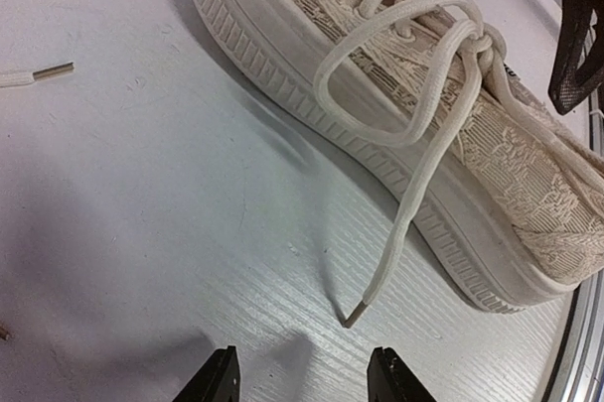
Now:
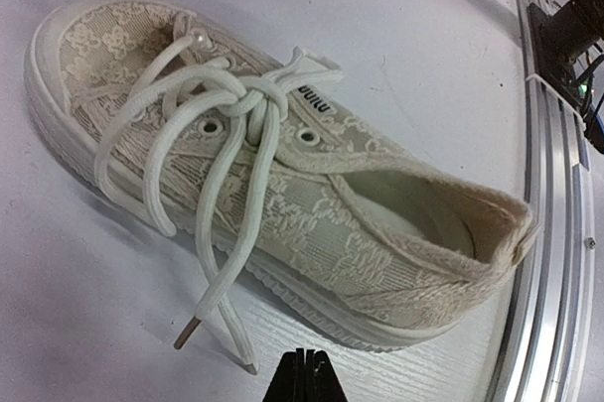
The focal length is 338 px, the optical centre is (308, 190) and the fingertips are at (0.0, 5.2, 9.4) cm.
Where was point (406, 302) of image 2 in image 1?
[577, 245]
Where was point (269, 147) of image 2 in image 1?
[501, 85]
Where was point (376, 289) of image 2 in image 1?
[561, 228]
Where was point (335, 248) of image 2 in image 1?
[545, 183]
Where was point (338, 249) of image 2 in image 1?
[547, 184]
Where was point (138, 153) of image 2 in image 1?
[388, 60]
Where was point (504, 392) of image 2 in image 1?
[565, 378]
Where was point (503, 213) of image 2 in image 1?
out of view
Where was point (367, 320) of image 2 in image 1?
[530, 263]
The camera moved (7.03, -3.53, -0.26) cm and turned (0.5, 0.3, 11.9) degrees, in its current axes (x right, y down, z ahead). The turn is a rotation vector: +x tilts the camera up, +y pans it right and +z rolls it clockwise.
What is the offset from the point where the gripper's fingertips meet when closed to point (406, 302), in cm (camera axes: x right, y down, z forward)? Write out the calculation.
Same point in image 1: (577, 245)
Lens distortion: too large to triangulate
Depth ≈ 10.0 cm
Right of the camera ≈ 3.1 cm
Down from the camera ≈ 3.5 cm
Offset = (right, down, depth) − fingertips = (3.1, 3.5, 10.0) − (0.0, 5.2, 9.4) = (3.1, -1.7, 0.6) cm
Between the fingers? maybe
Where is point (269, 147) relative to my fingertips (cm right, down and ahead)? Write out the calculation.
Same point in image 1: (501, 85)
Lens distortion: too large to triangulate
Depth ≈ 10.5 cm
Right of the camera = (x − centre x) × depth / focal length = (269 − 308) × 10.5 / 338 = -1.2 cm
Down from the camera = (y − centre y) × depth / focal length = (147 − 190) × 10.5 / 338 = -1.3 cm
Offset = (right, down, depth) − fingertips = (-1.2, -1.3, 10.5) − (0.0, 5.2, 9.4) = (-1.2, -6.5, 1.1) cm
Between the fingers? no
